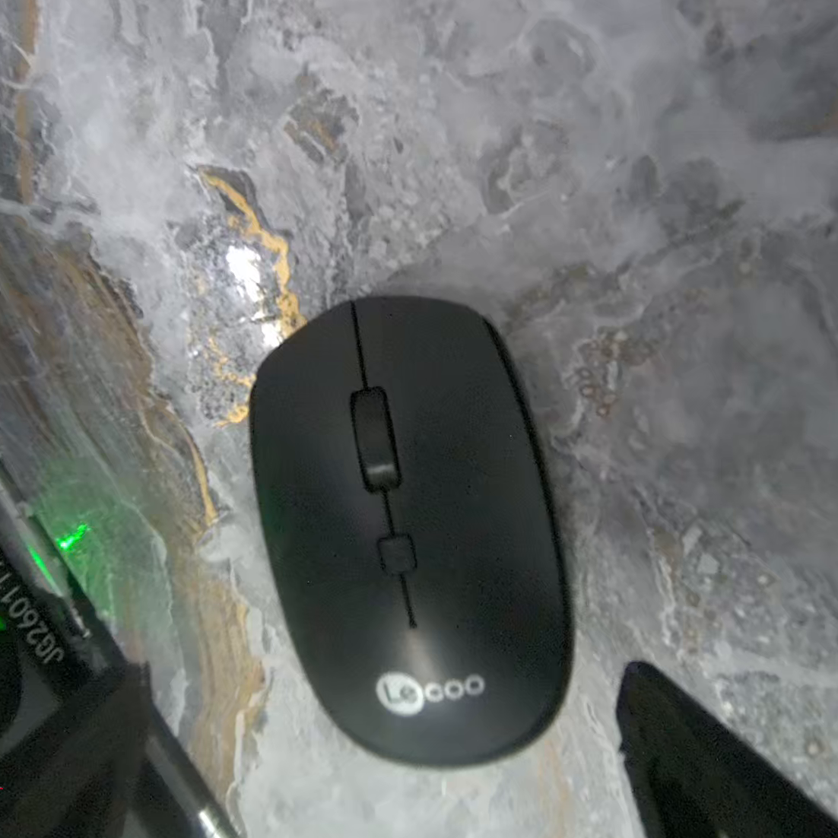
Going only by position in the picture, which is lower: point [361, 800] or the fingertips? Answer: point [361, 800]
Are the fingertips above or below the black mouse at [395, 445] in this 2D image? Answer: below
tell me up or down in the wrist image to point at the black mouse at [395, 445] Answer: up
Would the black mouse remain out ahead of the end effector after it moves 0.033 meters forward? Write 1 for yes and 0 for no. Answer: 0
